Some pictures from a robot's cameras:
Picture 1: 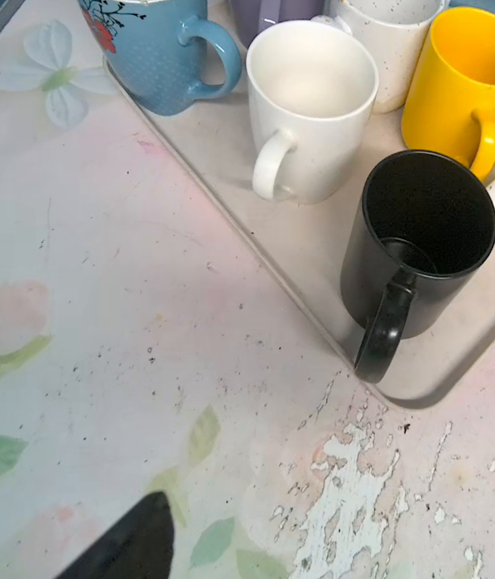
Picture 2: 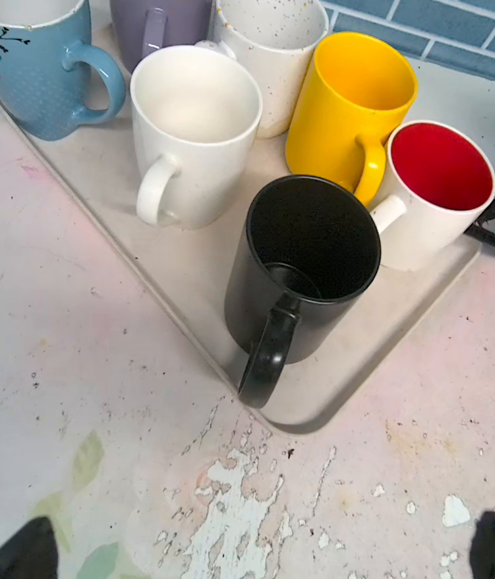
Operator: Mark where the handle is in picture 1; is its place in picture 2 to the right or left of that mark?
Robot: Left
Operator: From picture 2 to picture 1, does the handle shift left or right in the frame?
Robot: Right
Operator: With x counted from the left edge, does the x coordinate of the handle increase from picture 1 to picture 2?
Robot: No
